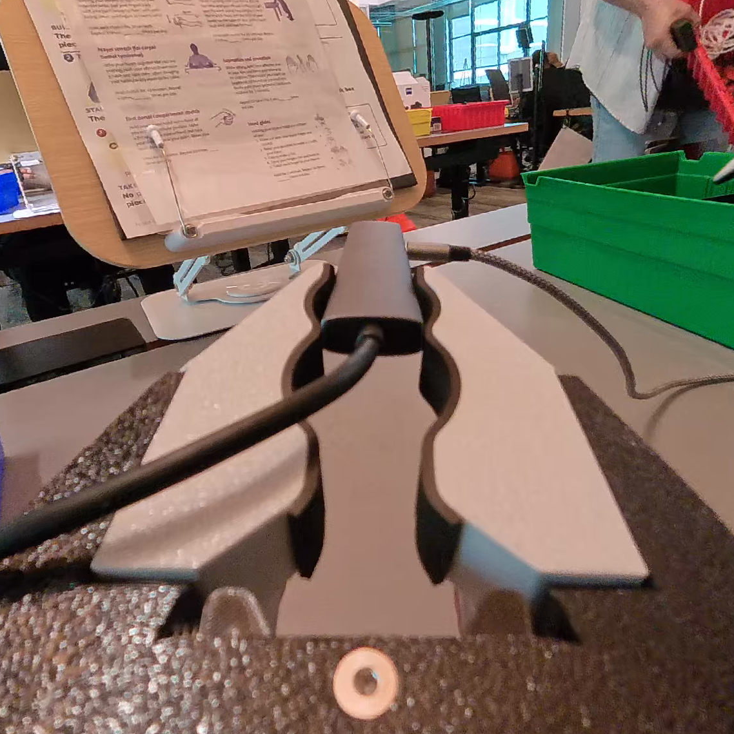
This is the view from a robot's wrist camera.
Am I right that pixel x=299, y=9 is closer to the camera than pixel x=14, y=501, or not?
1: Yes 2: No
2
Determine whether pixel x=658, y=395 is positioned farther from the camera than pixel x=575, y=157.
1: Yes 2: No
2
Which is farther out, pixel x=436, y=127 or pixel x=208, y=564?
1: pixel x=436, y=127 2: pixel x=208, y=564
1
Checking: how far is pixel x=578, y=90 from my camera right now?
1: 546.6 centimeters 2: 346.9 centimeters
2
